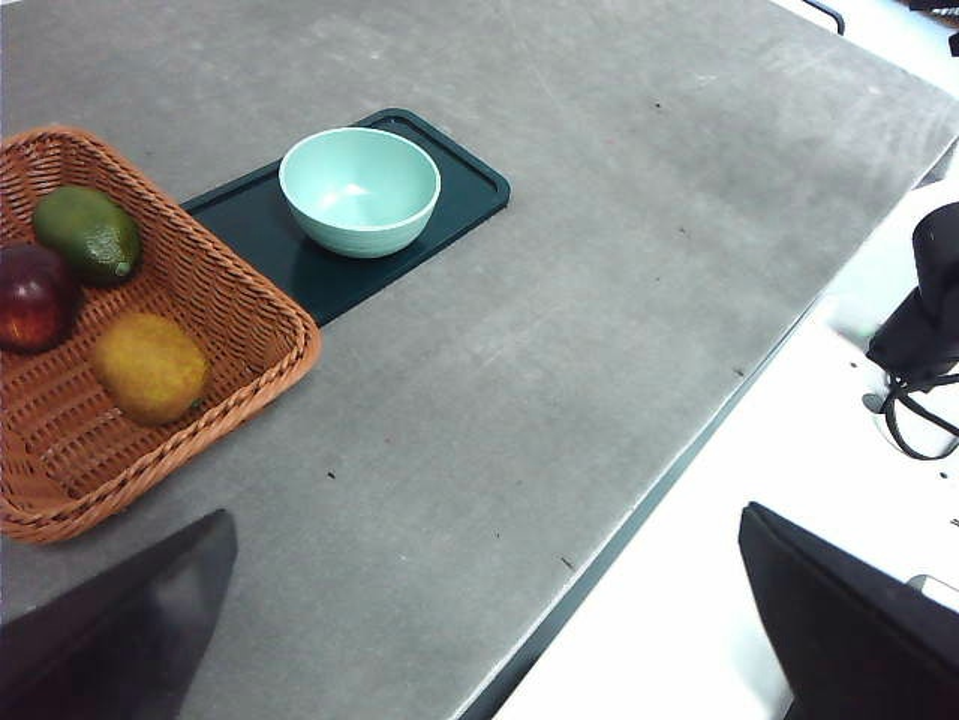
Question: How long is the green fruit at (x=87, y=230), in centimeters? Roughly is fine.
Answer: around 8 cm

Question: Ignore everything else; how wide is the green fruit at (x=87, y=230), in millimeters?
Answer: around 49 mm

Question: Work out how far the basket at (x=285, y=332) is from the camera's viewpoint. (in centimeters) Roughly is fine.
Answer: around 43 cm

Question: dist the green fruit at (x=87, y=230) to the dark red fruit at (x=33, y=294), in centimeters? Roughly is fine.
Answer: around 6 cm

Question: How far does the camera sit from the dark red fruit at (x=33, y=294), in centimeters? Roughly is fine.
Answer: around 41 cm

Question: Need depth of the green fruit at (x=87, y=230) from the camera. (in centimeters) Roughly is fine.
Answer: around 45 cm

